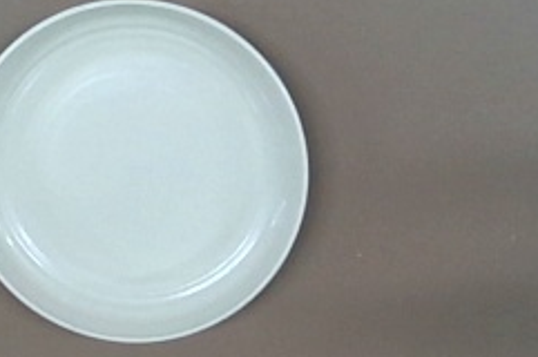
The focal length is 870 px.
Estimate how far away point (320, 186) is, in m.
0.515
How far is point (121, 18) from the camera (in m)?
0.475
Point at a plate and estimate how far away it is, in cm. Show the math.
Pixel: (135, 168)
Endpoints: (132, 1), (132, 340)
Span in the image = 340 - 1 = 339 px
Physical span ≈ 19.8 cm
Distance = focal length × physical span / span in the image = 870 × 19.8 / 339 = 50.8 cm
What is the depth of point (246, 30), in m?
0.491
